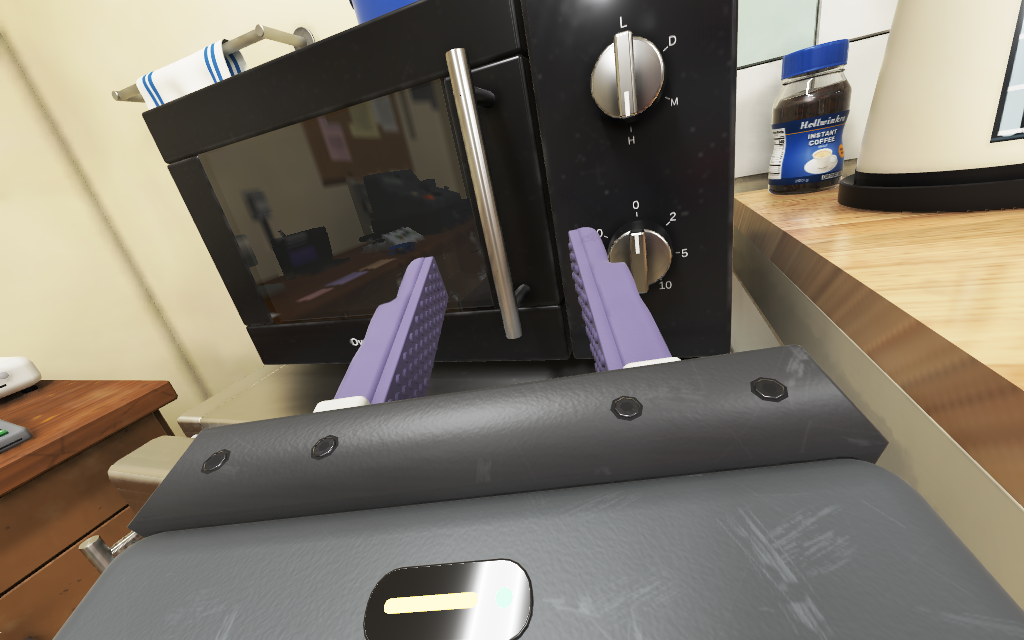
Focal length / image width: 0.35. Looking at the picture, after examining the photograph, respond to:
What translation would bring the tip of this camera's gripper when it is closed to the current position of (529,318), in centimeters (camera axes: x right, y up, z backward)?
(1.6, -2.0, -15.0)

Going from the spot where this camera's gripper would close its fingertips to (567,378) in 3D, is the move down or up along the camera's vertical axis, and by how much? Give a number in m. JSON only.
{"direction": "down", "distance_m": 0.032}

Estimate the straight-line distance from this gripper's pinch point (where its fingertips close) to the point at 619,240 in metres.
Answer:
0.111

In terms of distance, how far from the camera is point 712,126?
0.707ft

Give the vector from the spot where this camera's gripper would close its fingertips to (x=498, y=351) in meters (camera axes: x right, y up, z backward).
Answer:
(-0.009, -0.048, -0.171)

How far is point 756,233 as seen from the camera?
46.2cm

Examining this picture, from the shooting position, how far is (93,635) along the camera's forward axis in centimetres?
4.7

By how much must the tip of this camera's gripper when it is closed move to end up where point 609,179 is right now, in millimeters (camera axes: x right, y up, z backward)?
(64, 67, -91)

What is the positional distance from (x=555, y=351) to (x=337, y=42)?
0.871ft

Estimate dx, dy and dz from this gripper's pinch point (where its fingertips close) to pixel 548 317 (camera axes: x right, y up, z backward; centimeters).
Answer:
(3.1, -2.0, -14.4)

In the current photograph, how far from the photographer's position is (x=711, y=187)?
22.8cm

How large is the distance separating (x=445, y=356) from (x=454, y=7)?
248 mm

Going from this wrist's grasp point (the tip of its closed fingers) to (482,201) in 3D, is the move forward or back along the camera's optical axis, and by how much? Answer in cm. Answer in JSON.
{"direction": "forward", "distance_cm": 7.7}

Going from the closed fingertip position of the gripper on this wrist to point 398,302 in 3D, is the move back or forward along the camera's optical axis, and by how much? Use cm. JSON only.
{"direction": "back", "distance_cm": 2.8}

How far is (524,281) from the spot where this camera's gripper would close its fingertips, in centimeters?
13.9

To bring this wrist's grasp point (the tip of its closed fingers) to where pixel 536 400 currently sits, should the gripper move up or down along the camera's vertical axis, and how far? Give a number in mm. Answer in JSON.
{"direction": "down", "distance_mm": 35}

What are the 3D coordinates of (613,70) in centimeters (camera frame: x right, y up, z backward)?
(5.3, 13.0, -20.0)

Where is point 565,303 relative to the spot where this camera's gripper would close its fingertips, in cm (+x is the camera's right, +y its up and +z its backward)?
(4.5, -0.8, -15.3)

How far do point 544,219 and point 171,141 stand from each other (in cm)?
34.0

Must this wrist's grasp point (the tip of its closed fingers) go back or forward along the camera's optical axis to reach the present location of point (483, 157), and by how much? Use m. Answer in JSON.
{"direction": "forward", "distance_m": 0.069}
